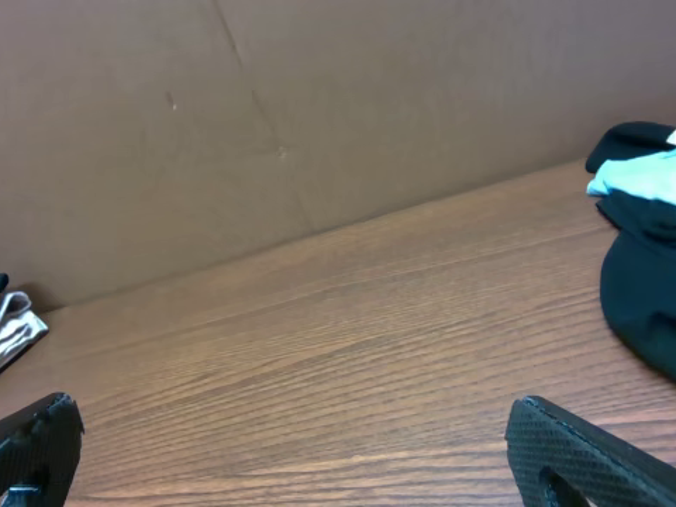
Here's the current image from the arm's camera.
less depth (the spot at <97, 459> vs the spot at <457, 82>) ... The spot at <97, 459>
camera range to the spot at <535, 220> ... 20 inches
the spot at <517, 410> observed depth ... 4 inches
